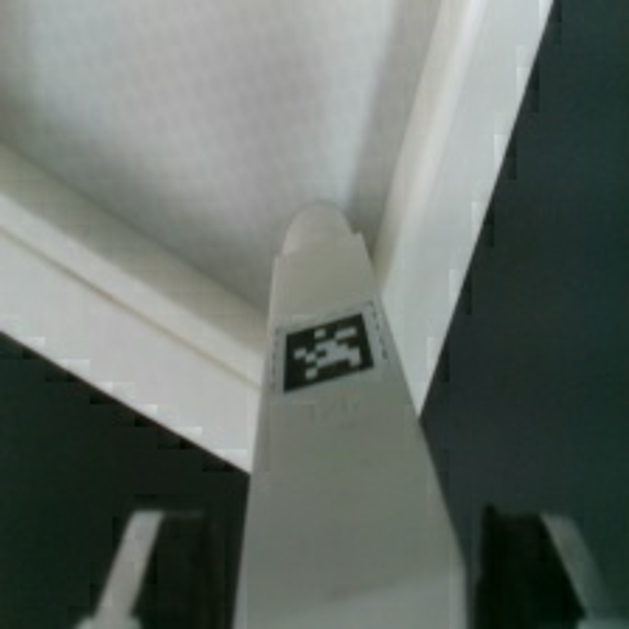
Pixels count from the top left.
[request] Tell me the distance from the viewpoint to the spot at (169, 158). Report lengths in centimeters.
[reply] Roughly 17.9 cm from the viewpoint.
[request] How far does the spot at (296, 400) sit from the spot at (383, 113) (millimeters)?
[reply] 105 mm
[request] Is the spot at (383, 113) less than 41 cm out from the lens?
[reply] yes
